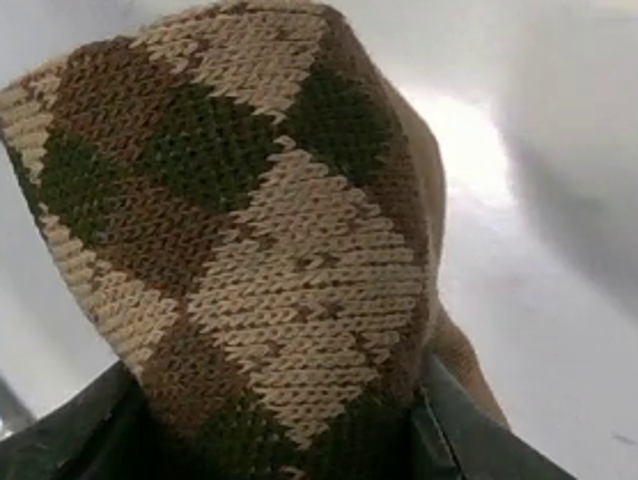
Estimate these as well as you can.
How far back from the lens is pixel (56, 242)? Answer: Close to 4.3 inches.
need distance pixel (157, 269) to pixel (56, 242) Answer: About 0.6 inches, straight-line.
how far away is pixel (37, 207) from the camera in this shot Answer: It's roughly 4.4 inches from the lens.
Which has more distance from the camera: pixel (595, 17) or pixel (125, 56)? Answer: Pixel (595, 17) is further.
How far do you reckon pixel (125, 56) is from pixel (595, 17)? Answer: It's about 6.1 inches.
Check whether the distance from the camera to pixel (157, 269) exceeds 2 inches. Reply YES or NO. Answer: YES
